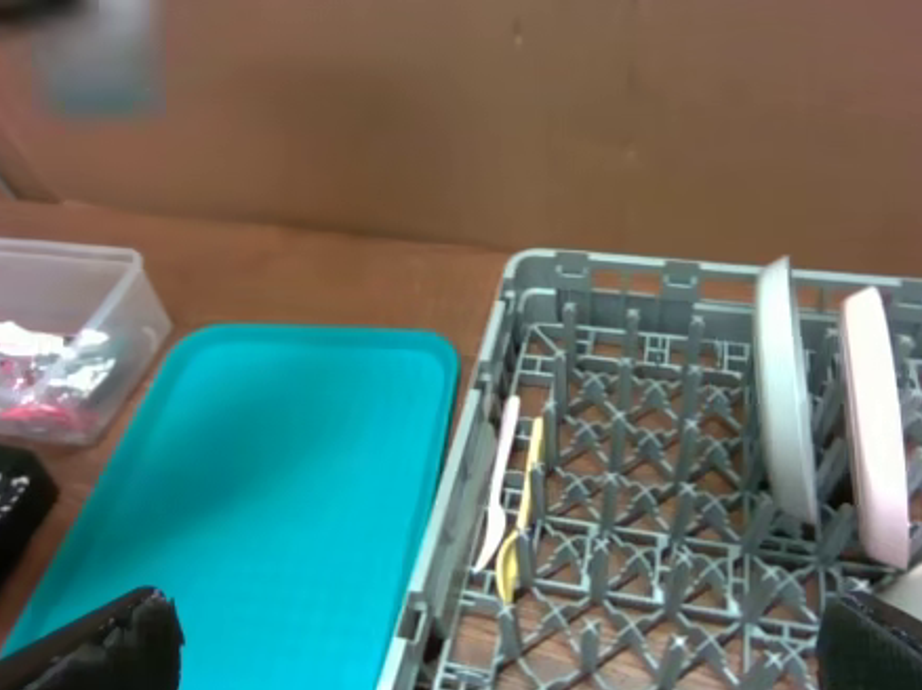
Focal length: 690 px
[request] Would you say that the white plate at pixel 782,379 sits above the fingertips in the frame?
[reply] Yes.
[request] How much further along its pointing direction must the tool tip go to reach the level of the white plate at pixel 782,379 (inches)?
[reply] About 11.2 inches along the axis.
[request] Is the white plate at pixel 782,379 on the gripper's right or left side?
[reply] The white plate at pixel 782,379? right.
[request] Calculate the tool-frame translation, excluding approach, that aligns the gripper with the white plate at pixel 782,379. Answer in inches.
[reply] The gripper should go 6.4 inches right and 3.6 inches down.
